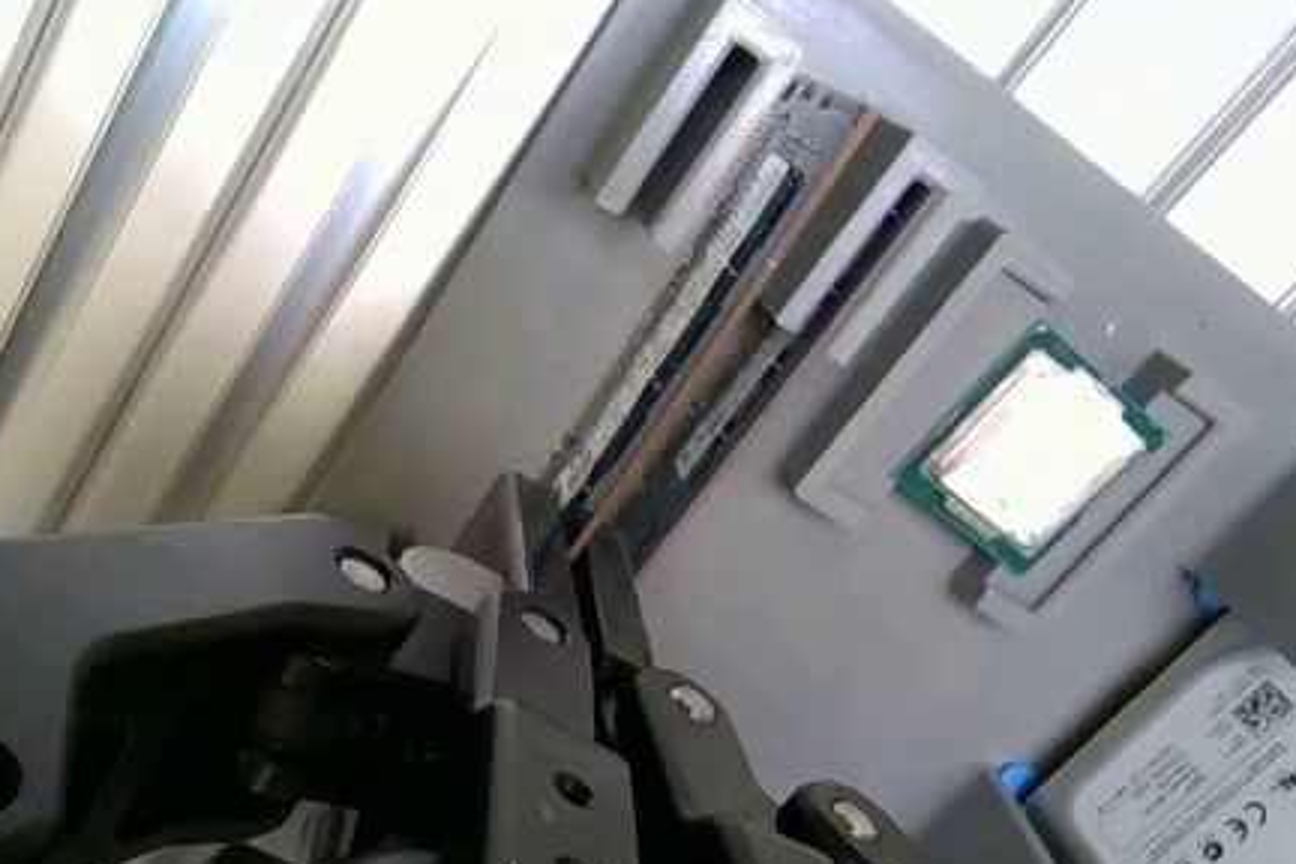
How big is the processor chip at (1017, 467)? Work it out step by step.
Actual size ≈ 3.6 cm
Opposite edges: (957, 529), (1102, 381)
Size in pixels = √((1102 - 957)² + (529 - 381)²) = 207 px
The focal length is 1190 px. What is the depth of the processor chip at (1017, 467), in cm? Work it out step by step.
Depth = focal length × actual size / size in pixels = 1190 × 3.6 / 207 = 20.7 cm
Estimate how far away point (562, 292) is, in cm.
21.5
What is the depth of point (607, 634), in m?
0.139
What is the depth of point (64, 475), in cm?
23.6
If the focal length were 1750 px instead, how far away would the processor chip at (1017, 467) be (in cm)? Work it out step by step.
Depth = focal length × actual size / size in pixels = 1750 × 3.6 / 207 = 30.4 cm
